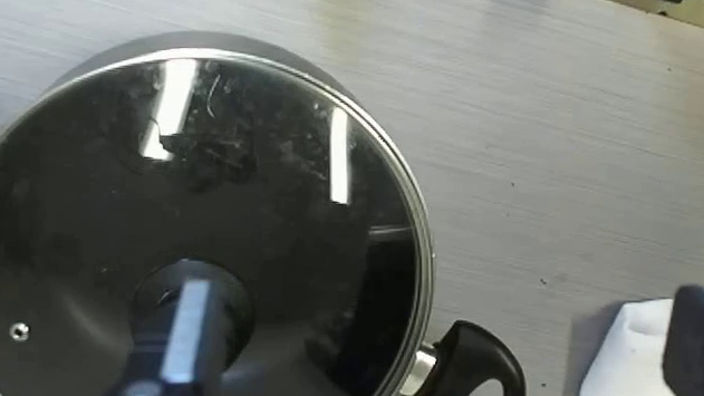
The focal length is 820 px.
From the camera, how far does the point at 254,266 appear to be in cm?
40.3

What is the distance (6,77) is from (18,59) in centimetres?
1.3

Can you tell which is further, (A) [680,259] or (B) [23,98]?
(A) [680,259]

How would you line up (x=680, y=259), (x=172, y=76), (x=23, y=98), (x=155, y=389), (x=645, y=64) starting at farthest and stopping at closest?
(x=680, y=259)
(x=645, y=64)
(x=23, y=98)
(x=172, y=76)
(x=155, y=389)

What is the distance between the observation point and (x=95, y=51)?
1.551 ft

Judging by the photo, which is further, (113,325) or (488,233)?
(488,233)

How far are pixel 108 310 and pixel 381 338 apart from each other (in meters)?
0.139

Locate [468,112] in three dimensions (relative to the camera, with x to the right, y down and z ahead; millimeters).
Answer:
(71, -53, 515)

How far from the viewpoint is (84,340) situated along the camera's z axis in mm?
408

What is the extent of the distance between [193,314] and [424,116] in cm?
38.6

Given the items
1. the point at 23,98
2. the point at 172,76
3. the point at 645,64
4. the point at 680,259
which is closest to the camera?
the point at 172,76

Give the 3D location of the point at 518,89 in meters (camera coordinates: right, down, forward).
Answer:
(0.101, -0.066, 0.515)

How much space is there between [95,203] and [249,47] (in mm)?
113

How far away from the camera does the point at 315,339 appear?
41.3 centimetres

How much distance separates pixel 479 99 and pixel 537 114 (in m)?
0.038

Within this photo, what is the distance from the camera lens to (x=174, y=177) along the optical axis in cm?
39.1

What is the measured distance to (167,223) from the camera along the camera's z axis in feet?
1.298

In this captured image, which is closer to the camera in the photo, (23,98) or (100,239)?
(100,239)

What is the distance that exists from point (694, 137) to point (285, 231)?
0.954 feet

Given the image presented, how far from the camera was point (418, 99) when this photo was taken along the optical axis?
1.668ft

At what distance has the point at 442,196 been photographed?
1.745 ft

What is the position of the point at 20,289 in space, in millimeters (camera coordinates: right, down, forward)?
(-167, 46, 399)

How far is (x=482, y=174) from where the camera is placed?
20.87 inches
